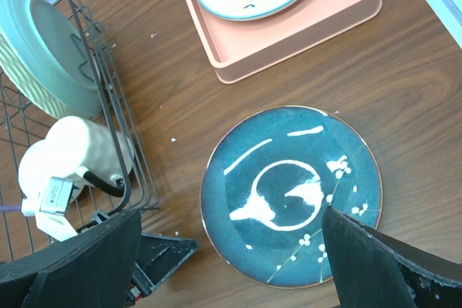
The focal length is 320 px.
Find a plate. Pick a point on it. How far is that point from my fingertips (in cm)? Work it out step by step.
Where the fingertips would meet: at (230, 215), depth: about 14.9 cm
Plate: at (289, 162), depth: about 39.6 cm
Ahead = object depth - fingertip depth = 39.6 - 14.9 = 24.7 cm
Right of the fingertips: about 7.0 cm
Down from the fingertips: about -3.5 cm
Distance = sqrt(ahead^2 + right^2 + down^2) = sqrt(24.7^2 + 7.0^2 + (-3.5)^2) = 25.9 cm
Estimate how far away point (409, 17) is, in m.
0.39
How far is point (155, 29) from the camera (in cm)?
53.0
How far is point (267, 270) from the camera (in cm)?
37.3
